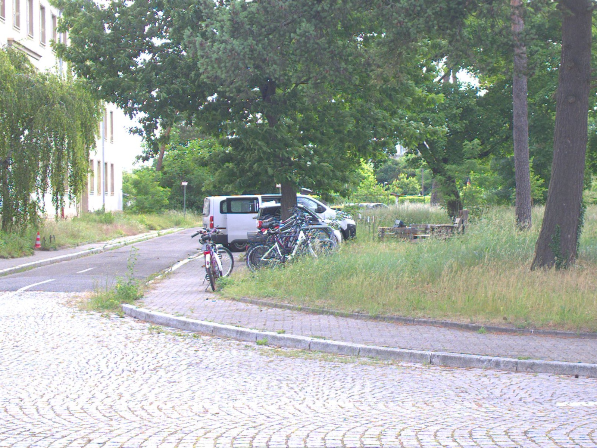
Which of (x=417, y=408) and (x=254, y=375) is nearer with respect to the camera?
(x=417, y=408)

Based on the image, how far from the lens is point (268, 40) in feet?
54.9

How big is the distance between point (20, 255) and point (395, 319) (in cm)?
2311

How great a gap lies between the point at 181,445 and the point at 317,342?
6159 mm

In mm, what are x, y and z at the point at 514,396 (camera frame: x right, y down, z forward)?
(1687, 1339, 9975)

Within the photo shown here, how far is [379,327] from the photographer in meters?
15.0

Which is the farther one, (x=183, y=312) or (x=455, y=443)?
(x=183, y=312)

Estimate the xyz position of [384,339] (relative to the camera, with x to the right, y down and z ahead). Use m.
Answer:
(0.94, 1.25, 13.96)

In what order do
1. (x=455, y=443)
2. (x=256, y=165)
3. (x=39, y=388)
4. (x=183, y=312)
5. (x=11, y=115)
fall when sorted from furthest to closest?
(x=11, y=115)
(x=256, y=165)
(x=183, y=312)
(x=39, y=388)
(x=455, y=443)

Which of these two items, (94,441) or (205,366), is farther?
(205,366)

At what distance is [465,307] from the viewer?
607 inches

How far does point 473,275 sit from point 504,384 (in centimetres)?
952

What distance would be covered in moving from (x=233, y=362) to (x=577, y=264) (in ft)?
32.7

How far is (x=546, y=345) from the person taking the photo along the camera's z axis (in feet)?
43.0

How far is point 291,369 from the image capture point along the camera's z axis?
468 inches

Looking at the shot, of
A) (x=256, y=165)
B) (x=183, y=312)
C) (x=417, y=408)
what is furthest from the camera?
(x=256, y=165)

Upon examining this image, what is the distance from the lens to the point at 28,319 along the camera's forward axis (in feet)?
56.5

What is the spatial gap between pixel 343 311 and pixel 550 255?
6067 millimetres

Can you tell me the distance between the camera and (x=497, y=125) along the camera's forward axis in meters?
55.7

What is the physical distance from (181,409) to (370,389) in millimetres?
1788

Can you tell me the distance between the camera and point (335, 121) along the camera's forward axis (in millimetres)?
32842

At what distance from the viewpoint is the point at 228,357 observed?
42.1ft

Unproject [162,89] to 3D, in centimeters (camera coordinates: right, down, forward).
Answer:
(-351, -343, 3295)
